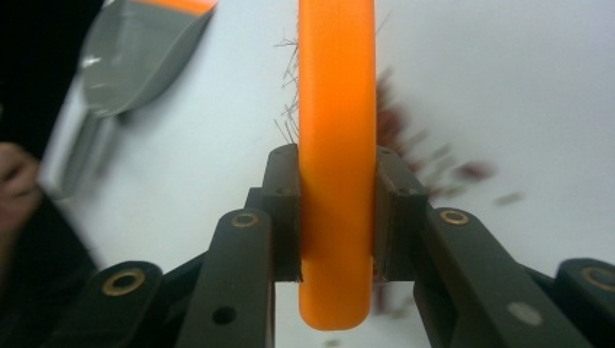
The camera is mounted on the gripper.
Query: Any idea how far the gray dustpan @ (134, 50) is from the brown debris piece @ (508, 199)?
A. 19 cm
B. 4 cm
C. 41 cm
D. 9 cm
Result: C. 41 cm
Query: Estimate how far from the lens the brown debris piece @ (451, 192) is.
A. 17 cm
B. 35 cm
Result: A. 17 cm
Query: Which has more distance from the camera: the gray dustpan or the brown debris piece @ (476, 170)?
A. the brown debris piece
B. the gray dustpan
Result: B. the gray dustpan
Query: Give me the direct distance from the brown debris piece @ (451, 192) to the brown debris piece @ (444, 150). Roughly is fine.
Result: 2 cm
